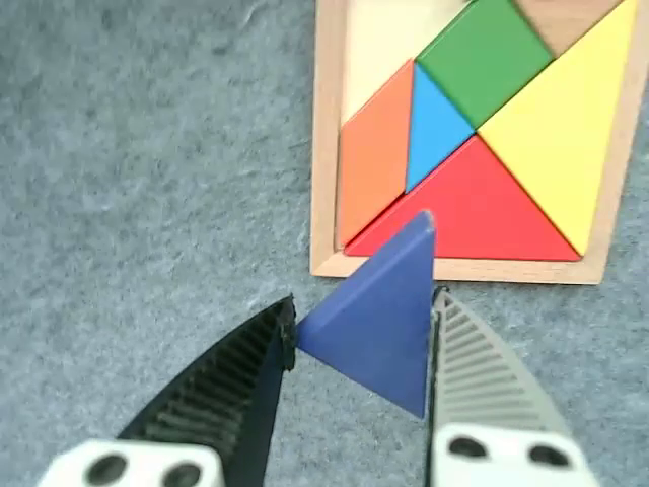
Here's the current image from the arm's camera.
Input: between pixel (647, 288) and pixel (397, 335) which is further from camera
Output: Pixel (647, 288) is more distant.
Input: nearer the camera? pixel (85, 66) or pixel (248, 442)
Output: Pretty sure it's pixel (248, 442).
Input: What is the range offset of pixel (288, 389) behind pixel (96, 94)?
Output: Pixel (288, 389) is 33 mm farther back.
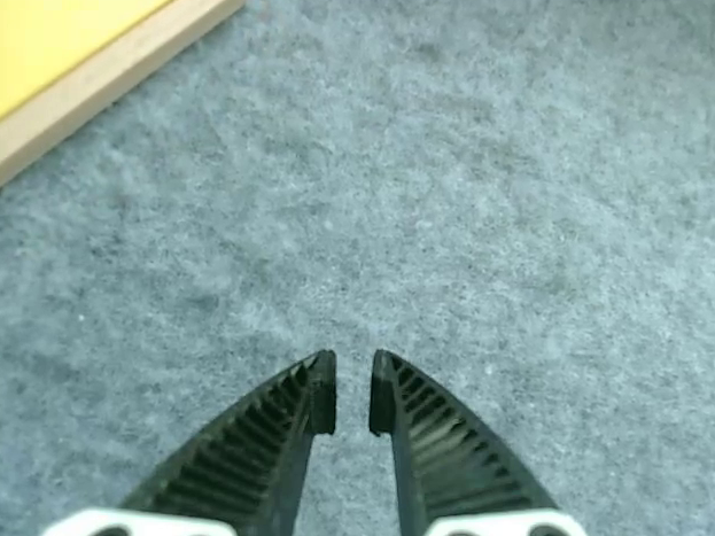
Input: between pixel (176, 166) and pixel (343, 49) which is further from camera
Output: Pixel (343, 49) is more distant.
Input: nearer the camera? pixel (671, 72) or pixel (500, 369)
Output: Pretty sure it's pixel (500, 369).
